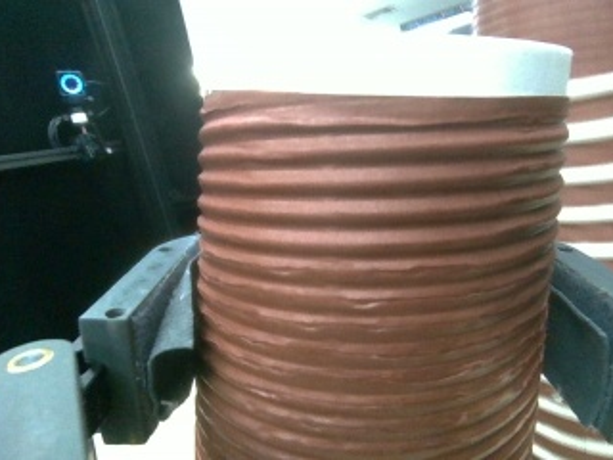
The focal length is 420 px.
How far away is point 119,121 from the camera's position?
4.607 ft

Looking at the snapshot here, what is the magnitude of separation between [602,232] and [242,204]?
138 millimetres

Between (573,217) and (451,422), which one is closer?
(451,422)

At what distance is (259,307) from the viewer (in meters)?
0.063

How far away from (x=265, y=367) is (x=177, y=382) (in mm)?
18

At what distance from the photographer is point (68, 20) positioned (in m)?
1.304

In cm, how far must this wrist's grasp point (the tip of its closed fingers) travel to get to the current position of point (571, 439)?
14.1

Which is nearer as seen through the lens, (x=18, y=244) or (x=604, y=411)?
(x=604, y=411)

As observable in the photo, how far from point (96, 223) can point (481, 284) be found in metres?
1.473

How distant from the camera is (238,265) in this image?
0.064 meters

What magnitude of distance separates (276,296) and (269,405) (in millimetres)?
18

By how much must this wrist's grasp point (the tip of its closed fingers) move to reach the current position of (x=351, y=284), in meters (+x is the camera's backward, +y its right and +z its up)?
(0.054, -0.007, -0.001)

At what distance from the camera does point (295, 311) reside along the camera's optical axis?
6.1 centimetres

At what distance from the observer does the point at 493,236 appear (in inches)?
2.36

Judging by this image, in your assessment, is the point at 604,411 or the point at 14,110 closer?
the point at 604,411

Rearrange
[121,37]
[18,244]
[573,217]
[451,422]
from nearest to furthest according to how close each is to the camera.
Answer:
[451,422] → [573,217] → [18,244] → [121,37]

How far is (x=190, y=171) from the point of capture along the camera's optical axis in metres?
1.458

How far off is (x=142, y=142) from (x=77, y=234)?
0.359 metres

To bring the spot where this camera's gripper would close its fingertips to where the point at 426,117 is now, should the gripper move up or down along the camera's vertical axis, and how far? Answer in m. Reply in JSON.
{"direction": "up", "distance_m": 0.022}

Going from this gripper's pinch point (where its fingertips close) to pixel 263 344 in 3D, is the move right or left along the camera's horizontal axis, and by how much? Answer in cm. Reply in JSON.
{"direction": "left", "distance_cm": 1.9}

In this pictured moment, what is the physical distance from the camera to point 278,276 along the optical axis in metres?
0.061

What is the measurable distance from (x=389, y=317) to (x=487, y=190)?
0.023 m

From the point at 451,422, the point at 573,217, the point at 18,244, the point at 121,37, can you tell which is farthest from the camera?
the point at 121,37

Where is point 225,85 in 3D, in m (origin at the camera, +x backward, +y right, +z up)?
(-0.063, -0.012, 0.022)

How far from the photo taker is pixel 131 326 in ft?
0.216

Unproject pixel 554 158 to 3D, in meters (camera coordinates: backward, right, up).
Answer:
(-0.065, 0.040, 0.011)

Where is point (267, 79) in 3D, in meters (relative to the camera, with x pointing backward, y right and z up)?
(-0.058, -0.005, 0.021)
